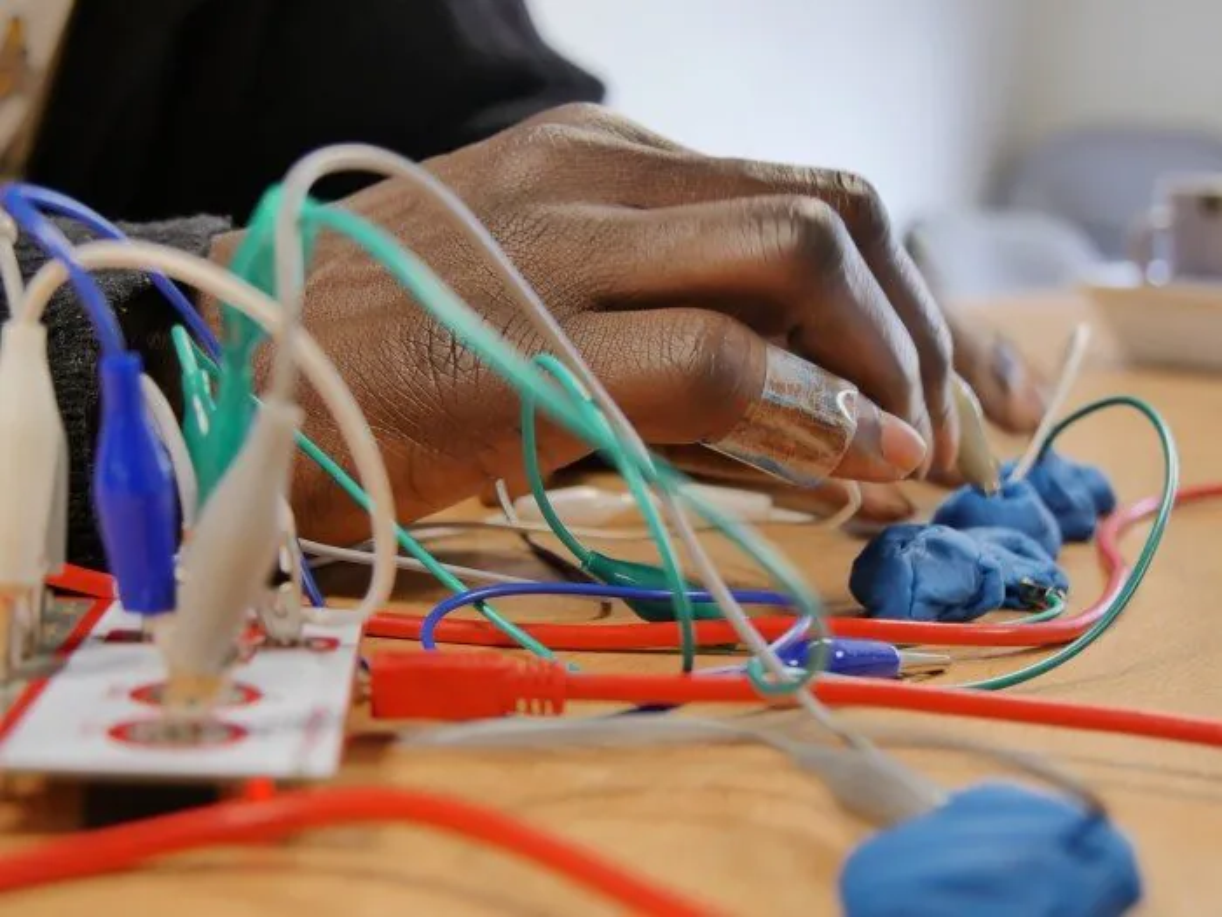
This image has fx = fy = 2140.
Straight-line distance, the green wire seen at (545, 400) to the blue play dough lump seen at (947, 572): six inches.
The camera is separated from the green wire seen at (545, 400) by thirteen inches.
In terms of distance to the camera, between the blue wire seen at (599, 594) and the surface at (451, 734) the larger belongs to the blue wire seen at (599, 594).
The distance of the surface at (451, 734) from the white wire seen at (725, 730) is about two inches.
The scene depth at the white wire seen at (725, 730) is fifteen inches.
The surface at (226, 758) appears at a camera distance of thirteen inches.
Measured in 3D, the distance from the surface at (226, 758) to the blue wire seen at (599, 594) is six inches.
